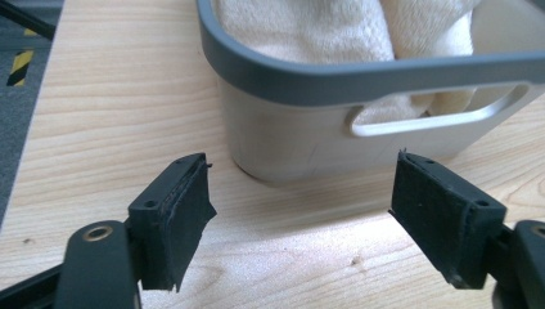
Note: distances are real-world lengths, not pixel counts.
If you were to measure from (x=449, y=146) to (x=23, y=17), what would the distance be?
4.583 feet

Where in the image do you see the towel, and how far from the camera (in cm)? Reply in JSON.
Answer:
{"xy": [321, 28], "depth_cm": 13.5}

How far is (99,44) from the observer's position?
0.217 metres

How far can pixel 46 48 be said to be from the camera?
105.3cm

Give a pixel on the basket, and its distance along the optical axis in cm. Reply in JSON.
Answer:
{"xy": [309, 138], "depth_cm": 12.6}

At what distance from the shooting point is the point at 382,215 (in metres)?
0.163

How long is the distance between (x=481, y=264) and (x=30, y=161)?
210mm

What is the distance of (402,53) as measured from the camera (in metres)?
0.143

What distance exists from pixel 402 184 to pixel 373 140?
46 mm

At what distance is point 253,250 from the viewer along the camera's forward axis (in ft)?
0.474

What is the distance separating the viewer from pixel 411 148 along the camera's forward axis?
15.9 cm

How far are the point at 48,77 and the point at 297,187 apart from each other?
0.187 meters

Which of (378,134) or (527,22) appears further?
(527,22)

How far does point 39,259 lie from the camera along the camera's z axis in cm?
13.0

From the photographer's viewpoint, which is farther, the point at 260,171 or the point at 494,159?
the point at 494,159

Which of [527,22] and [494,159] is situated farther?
[494,159]

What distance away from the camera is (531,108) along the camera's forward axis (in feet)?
0.768

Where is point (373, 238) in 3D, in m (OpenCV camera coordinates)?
(0.056, 0.047, 0.155)

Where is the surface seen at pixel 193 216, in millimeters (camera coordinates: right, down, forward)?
(-24, 19, 86)
